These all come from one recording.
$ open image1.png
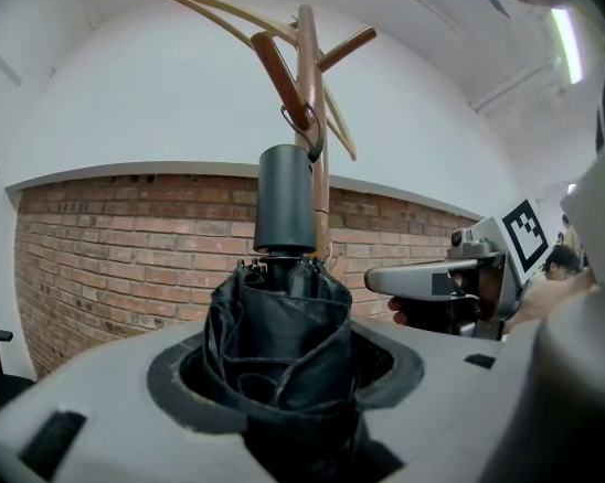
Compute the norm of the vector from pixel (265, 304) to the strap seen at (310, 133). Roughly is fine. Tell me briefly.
Best guess: 14 centimeters.
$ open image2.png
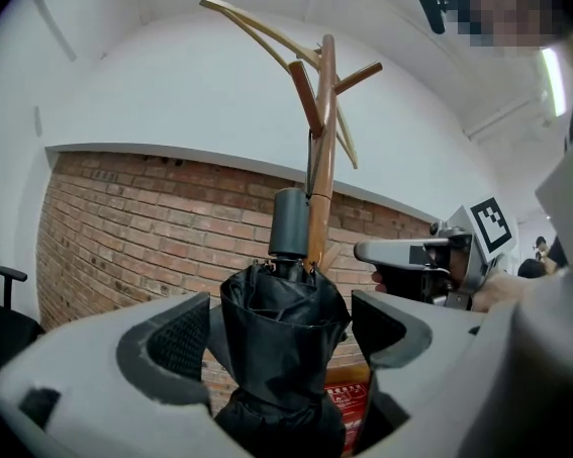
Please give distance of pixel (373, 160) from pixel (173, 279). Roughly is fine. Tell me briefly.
Approximately 94 centimeters.
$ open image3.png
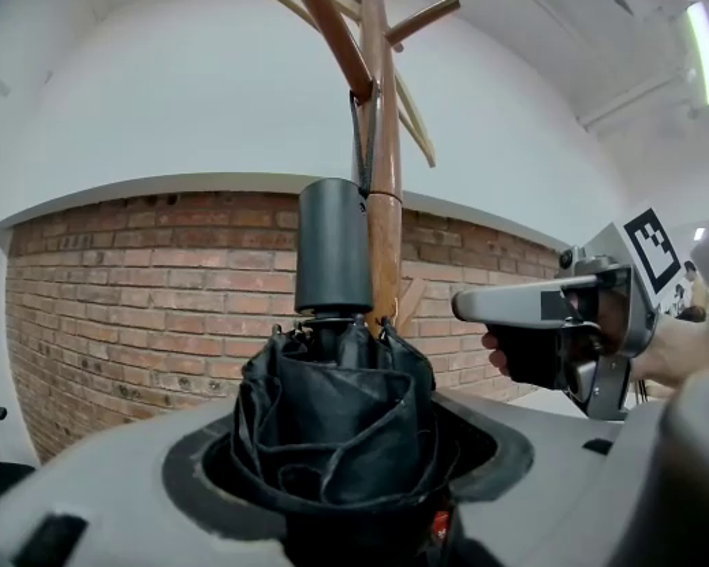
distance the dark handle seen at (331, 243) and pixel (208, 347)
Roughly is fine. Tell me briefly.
Close to 56 centimeters.
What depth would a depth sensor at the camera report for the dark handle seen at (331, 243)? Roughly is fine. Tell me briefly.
Roughly 10 centimeters.
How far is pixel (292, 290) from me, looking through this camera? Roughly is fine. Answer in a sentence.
The depth is 53 centimeters.
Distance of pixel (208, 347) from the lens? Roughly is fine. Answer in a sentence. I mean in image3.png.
The depth is 47 centimeters.
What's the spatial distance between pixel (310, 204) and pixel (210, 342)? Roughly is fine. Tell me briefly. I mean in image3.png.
Straight line: 55 centimeters.
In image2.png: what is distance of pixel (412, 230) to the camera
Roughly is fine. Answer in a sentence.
Its depth is about 74 centimeters.
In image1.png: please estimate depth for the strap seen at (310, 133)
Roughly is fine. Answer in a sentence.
That's 14 centimeters.
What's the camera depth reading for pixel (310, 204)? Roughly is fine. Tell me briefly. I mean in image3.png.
10 centimeters or so.
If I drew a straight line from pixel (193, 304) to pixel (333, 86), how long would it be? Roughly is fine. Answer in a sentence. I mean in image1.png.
I get 96 centimeters.
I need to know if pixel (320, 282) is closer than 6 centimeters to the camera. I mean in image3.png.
no
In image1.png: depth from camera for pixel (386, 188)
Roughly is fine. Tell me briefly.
Around 56 centimeters.
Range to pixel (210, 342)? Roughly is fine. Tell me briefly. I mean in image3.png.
Roughly 47 centimeters.
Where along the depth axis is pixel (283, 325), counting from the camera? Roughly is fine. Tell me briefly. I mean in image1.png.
7 centimeters, roughly.
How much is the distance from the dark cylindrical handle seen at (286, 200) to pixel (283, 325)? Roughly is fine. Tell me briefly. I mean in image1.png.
approx 7 centimeters
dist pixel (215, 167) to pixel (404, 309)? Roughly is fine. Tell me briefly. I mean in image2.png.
Close to 68 centimeters.
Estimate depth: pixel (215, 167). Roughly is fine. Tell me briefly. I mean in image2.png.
Estimated at 57 centimeters.
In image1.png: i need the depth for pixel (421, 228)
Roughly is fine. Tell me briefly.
About 77 centimeters from the camera.
